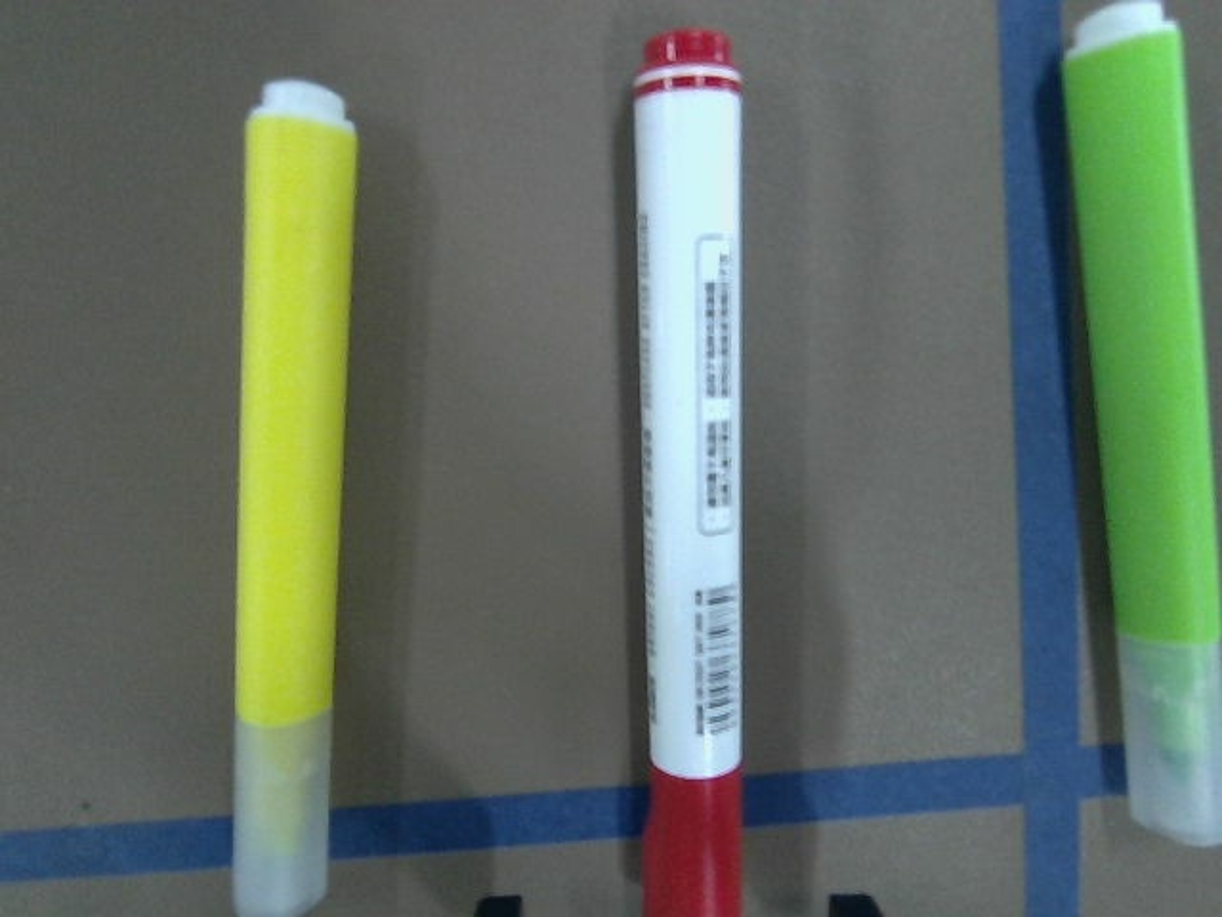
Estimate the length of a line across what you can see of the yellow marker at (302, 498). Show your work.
Physical span ≈ 1.4 cm
Edge pixels: (239, 497), (338, 500)
Span in pixels = √((338 - 239)² + (500 - 497)²) = 99 px
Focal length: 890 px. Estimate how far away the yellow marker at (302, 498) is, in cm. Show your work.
Depth = focal length × physical span / span in pixels = 890 × 1.4 / 99 = 12.6 cm
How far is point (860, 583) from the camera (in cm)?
15.1
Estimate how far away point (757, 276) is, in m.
0.14
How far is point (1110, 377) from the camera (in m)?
0.14
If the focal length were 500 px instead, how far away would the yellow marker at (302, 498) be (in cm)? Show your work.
Depth = focal length × physical span / span in pixels = 500 × 1.4 / 99 = 7.1 cm
